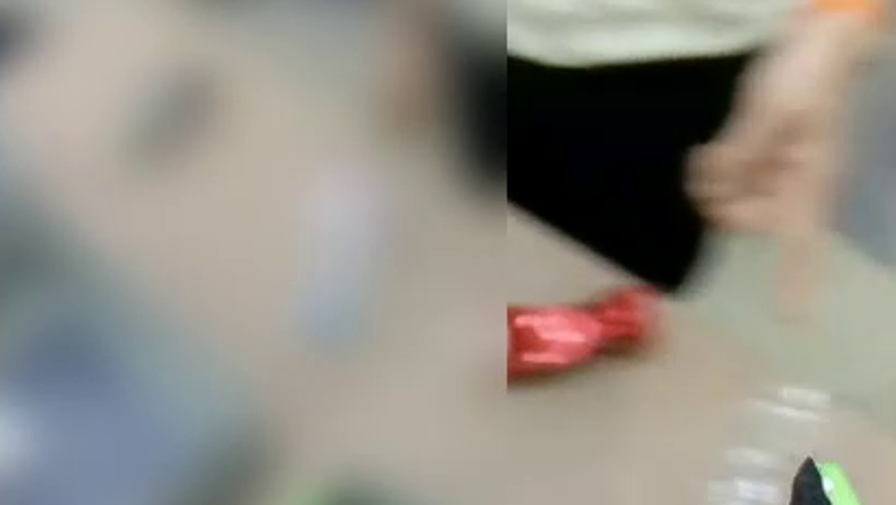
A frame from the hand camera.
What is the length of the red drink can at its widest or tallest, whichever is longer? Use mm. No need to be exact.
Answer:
104 millimeters
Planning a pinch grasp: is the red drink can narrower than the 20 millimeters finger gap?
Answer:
No
